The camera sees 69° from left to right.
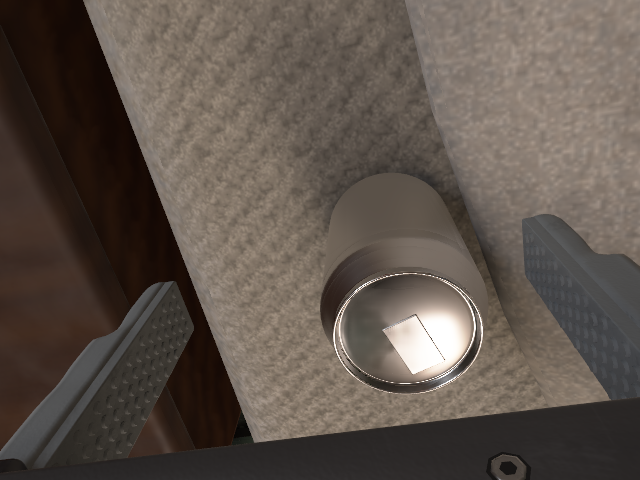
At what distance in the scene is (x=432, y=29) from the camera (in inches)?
6.51

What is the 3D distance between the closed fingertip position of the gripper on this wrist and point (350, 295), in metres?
0.015

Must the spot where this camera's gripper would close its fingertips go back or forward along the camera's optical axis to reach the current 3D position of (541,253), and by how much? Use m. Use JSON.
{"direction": "back", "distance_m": 0.028}

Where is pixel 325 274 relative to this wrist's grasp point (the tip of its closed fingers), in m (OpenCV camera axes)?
(-0.006, 0.002, 0.040)

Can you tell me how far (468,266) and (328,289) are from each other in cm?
5.3

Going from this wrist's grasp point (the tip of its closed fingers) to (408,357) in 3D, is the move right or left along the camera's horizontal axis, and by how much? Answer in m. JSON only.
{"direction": "right", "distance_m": 0.025}

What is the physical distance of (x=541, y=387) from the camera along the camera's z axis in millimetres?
233

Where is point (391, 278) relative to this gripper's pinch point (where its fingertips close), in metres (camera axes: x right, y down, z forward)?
(0.017, 0.001, 0.012)

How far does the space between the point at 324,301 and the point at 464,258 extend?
5.5 centimetres

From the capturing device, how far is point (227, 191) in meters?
0.269

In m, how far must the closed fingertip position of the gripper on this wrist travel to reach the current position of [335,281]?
0.025

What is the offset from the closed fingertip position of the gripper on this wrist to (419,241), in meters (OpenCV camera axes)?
(0.028, -0.012, 0.018)

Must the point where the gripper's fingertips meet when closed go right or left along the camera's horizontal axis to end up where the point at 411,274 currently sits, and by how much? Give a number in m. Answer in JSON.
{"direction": "right", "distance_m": 0.024}

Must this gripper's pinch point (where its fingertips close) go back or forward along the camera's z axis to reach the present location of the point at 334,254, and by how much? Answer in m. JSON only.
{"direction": "forward", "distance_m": 0.040}

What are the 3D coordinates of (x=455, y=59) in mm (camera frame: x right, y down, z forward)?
(48, -64, 166)

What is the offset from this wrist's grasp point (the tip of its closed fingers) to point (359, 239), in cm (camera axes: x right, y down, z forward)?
(0.7, -1.2, 3.0)

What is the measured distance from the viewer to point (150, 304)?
0.471 ft

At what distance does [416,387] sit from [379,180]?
10.2cm

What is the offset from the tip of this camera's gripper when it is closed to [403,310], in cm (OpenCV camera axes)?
(2.2, 1.3, 1.7)

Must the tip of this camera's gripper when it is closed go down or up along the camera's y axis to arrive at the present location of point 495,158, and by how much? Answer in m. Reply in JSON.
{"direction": "up", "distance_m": 0.043}
